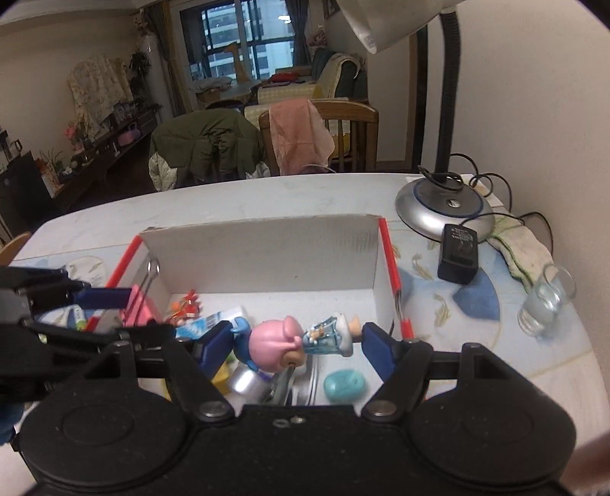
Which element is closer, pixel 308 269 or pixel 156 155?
pixel 308 269

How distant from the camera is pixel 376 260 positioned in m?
0.307

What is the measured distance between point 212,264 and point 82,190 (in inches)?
121.23

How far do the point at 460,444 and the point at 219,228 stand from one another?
0.287m

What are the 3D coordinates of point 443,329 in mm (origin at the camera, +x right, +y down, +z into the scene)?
(164, 77, 288)

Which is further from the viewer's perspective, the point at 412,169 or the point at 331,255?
the point at 412,169

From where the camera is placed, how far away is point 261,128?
98.8cm

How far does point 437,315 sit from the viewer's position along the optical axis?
303 millimetres

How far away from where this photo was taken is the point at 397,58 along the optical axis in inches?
57.38

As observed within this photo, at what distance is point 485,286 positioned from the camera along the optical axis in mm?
321

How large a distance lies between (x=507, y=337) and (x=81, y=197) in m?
3.582

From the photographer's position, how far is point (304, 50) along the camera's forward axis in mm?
3622

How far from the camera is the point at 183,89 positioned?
3.878 m

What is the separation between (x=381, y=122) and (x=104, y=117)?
3370 millimetres

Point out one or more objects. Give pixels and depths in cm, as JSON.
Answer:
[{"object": "open white box", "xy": [263, 248], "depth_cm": 30.9}]

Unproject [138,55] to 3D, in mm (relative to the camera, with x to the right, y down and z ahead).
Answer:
(-2468, -3162, 2974)

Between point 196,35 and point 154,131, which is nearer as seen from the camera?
point 154,131

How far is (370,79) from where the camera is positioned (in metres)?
1.591
